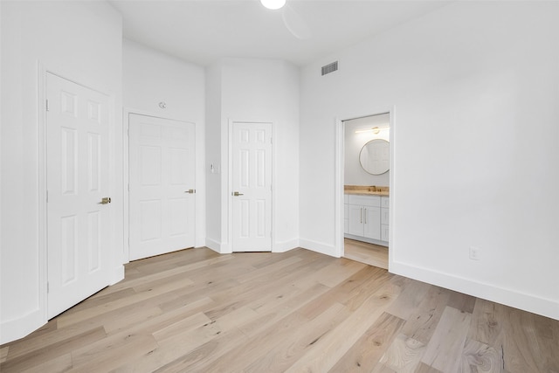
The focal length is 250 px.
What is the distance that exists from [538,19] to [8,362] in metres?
4.89

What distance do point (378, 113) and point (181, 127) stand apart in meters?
2.97

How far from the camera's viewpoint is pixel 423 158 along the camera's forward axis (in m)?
2.90

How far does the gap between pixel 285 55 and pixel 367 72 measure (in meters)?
1.29

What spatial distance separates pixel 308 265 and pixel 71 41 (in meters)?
3.54

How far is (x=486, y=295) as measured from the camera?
248 centimetres

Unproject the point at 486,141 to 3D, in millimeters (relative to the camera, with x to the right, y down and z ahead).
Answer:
(2064, -452, 2482)

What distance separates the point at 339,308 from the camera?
231 cm

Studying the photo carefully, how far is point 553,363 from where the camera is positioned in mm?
1637

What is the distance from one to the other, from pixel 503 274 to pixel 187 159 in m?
4.25

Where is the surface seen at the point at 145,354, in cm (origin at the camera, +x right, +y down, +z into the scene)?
(-92, 115, 171)

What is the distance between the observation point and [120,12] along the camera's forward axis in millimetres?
2848

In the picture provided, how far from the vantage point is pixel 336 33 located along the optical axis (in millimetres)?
3227

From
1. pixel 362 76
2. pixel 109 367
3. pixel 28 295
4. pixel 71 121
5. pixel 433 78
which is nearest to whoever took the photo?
pixel 109 367

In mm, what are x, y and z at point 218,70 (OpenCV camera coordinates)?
(-956, -1829, 3928)

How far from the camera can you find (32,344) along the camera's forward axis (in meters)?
1.81

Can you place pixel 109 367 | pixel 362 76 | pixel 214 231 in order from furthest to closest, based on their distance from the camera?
pixel 214 231
pixel 362 76
pixel 109 367

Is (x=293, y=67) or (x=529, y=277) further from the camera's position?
(x=293, y=67)

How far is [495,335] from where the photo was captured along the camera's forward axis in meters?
1.92

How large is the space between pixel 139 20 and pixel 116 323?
10.7 ft

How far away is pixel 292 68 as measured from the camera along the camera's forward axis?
163 inches

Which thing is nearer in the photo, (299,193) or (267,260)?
(267,260)

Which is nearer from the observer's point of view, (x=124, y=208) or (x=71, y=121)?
(x=71, y=121)
